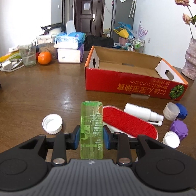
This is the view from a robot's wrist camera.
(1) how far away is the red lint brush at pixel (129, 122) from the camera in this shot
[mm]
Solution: about 203 millimeters
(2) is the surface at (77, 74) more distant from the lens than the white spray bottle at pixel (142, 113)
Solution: yep
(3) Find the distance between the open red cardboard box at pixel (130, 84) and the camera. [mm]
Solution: about 293 millimeters
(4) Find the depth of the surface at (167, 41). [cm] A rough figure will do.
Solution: about 110 centimeters
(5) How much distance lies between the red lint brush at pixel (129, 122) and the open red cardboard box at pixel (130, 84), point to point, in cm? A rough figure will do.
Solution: about 12 centimeters
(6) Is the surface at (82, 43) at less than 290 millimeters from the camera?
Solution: nope
